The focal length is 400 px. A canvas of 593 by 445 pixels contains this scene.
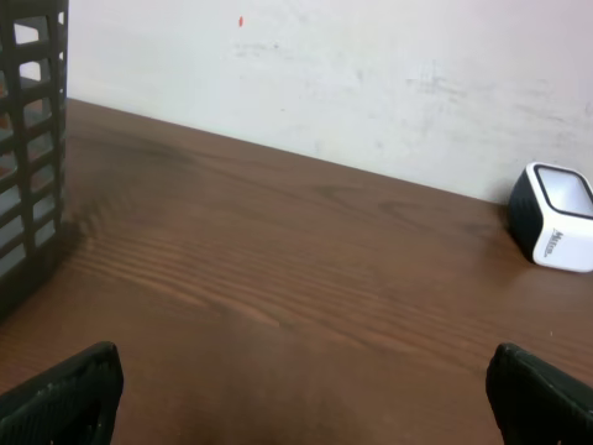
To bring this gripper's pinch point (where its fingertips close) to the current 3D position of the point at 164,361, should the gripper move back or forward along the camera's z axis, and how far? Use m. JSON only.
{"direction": "forward", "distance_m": 0.180}

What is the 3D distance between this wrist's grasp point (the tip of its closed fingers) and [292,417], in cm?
18.6

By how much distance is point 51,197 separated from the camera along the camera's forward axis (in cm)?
28.4

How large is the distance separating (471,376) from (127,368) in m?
0.254

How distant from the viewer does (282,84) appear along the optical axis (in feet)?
1.896

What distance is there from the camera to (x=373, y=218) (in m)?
0.491

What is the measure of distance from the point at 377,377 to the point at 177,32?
52.3 centimetres

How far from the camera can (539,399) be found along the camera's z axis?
75 mm

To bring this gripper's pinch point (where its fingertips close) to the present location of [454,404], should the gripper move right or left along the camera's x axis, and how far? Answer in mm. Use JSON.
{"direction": "right", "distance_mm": 113}

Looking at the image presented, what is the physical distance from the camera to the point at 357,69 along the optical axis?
1.805 ft

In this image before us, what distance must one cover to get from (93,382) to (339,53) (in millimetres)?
540

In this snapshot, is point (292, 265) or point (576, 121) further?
point (576, 121)

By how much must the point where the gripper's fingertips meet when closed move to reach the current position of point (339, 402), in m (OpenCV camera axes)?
(0.029, 0.089, 0.177)

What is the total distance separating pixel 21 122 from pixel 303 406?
244 mm

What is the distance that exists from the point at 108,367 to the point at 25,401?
0.026 meters

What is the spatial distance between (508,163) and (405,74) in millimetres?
200

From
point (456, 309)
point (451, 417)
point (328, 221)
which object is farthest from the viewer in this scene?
point (328, 221)

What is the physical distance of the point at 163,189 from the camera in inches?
18.10

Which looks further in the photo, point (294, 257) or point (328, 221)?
point (328, 221)

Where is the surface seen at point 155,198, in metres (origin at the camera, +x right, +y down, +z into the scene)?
(-0.155, -0.026, 0.442)

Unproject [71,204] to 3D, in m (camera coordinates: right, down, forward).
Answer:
(-0.228, -0.018, 0.406)

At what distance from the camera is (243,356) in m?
0.289

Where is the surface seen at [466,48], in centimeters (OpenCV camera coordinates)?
(22.1, -22.6, 51.5)

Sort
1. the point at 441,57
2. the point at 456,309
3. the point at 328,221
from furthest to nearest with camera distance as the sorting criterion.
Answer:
the point at 441,57
the point at 328,221
the point at 456,309

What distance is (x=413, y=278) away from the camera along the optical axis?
40.3 cm

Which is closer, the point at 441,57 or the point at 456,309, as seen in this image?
the point at 456,309

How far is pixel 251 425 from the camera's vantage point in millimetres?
248
